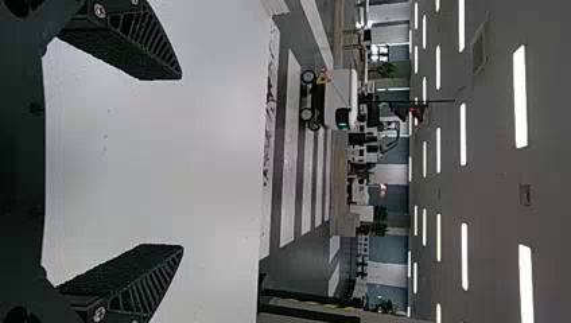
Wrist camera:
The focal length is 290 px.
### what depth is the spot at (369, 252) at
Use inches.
507.3 inches

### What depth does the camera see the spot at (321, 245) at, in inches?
214.1 inches

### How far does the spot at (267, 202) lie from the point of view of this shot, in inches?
108.7 inches

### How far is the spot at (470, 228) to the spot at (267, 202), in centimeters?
451.5 centimeters

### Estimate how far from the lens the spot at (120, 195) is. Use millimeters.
281 millimeters

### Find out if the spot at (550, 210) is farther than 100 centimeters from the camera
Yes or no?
Yes

